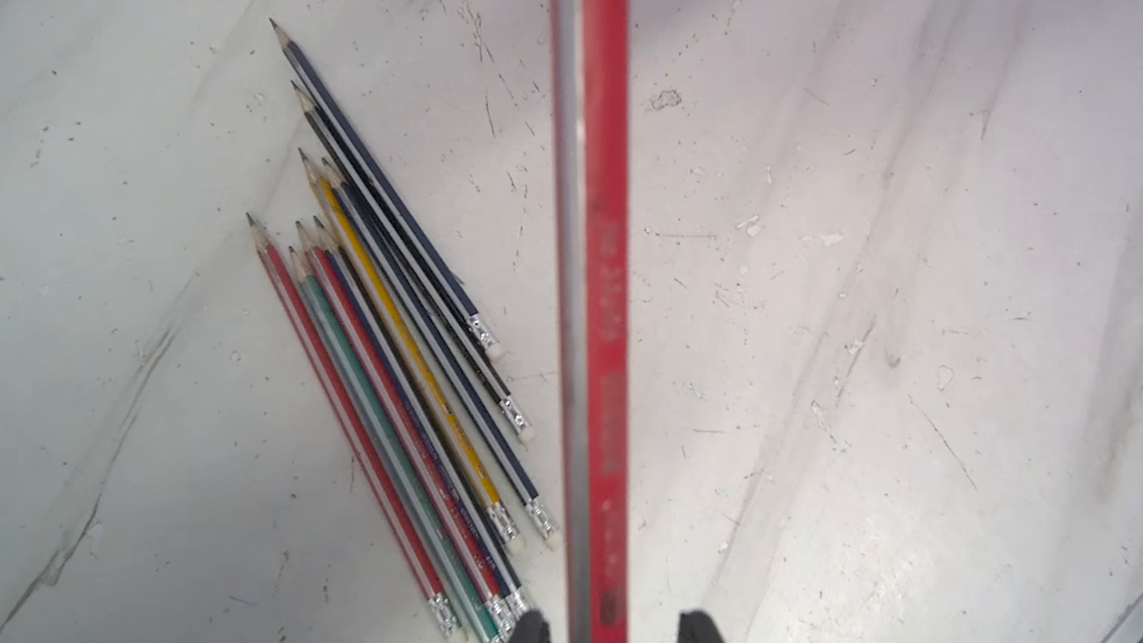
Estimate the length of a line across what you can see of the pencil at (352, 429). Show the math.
Physical size ≈ 18.4 cm
Edges: (247, 217), (455, 636)
Size in pixels = √((455 - 247)² + (636 - 217)²) = 468 px
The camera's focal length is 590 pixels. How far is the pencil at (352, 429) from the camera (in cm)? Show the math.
Depth = focal length × physical size / size in pixels = 590 × 18.4 / 468 = 23.2 cm
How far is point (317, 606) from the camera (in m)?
0.224
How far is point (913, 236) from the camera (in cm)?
27.5
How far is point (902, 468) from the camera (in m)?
0.249
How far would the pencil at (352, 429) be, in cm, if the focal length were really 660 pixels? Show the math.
Depth = focal length × physical size / size in pixels = 660 × 18.4 / 468 = 25.9 cm
